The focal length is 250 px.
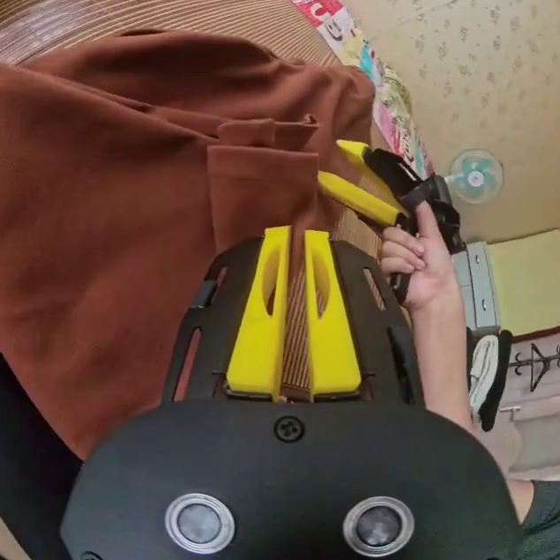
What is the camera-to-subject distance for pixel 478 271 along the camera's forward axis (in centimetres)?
192.6

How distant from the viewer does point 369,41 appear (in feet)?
3.049

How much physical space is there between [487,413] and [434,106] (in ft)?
5.576

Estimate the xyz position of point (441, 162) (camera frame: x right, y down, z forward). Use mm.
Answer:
(1211, -838, 1463)

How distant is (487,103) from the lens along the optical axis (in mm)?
937

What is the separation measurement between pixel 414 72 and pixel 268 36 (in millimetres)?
1312

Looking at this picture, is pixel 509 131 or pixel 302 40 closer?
pixel 302 40

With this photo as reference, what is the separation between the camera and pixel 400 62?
3.185ft

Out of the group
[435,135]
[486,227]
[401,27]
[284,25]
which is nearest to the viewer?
[284,25]

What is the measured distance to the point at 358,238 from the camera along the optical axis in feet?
1.485

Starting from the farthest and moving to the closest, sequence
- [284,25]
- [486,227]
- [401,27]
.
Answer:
[486,227] > [401,27] > [284,25]

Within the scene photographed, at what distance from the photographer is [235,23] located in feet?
0.865

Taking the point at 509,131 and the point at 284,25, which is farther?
the point at 509,131

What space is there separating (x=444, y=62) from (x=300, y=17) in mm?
1132

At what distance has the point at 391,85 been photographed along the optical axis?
92.8cm

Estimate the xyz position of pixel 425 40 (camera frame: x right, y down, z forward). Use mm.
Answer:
(809, -1307, 789)

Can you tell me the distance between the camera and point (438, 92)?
3.394 feet

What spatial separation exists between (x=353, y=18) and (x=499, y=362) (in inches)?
72.59

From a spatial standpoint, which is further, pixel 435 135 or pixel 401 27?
pixel 435 135

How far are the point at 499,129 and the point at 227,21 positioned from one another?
6.066 feet

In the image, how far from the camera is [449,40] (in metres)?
0.725

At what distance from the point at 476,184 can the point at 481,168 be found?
11.3 cm

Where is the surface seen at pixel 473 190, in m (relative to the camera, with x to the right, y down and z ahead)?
(1.264, -0.539, 1.236)
